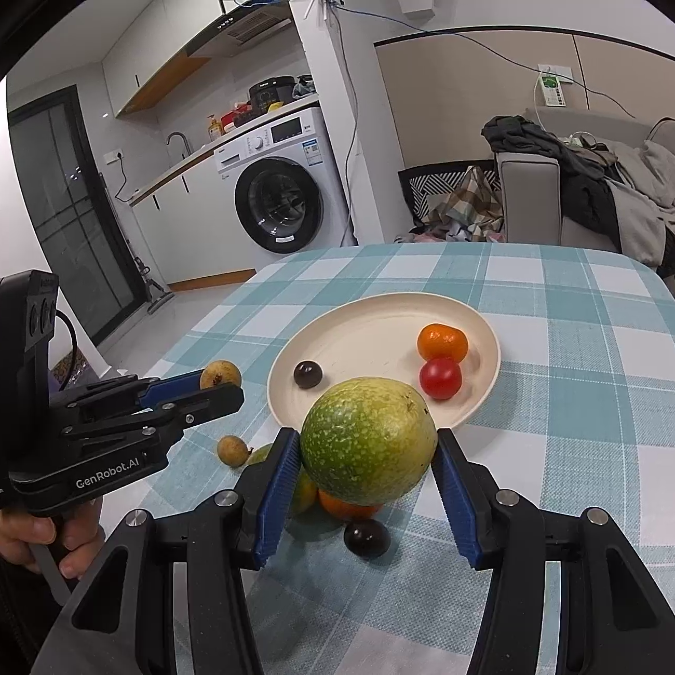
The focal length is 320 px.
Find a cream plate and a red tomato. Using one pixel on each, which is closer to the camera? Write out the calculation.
Cream plate: at (369, 336), depth ≈ 32.6 cm
Red tomato: at (441, 380), depth ≈ 22.9 cm
Comparison: 22.9 < 32.6
Answer: red tomato
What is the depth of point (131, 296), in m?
2.03
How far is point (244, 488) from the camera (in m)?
0.08
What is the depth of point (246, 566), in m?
0.06
